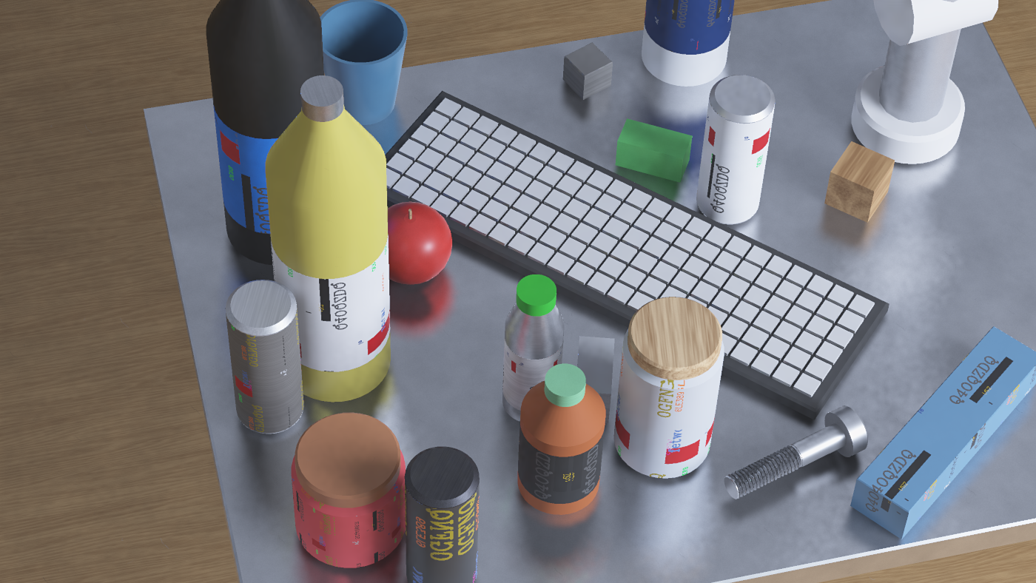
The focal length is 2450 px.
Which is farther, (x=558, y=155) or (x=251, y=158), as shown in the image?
(x=558, y=155)

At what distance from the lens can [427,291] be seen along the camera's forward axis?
2.01 m

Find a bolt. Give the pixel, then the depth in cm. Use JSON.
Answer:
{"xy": [803, 452], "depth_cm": 188.4}

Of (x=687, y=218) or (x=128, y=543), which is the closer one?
(x=687, y=218)

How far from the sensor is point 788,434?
1.93m

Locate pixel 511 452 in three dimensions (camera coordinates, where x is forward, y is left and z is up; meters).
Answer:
(1.910, 0.005, -0.125)

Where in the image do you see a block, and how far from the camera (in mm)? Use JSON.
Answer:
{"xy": [653, 150], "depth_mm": 2069}

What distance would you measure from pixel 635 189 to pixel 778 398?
0.23 m

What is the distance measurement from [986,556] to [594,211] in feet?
2.56

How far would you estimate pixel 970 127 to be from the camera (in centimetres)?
213.7

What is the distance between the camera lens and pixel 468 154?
2079 mm

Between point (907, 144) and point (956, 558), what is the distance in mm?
664

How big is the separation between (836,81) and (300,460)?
0.66 metres

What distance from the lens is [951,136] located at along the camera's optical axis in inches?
82.53

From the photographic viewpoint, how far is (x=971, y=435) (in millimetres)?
1885

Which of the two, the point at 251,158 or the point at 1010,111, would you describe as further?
the point at 1010,111

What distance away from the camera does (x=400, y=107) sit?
7.002 feet

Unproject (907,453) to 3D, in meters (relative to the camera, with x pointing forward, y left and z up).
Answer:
(1.873, -0.298, -0.124)

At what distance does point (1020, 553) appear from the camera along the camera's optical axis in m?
2.60
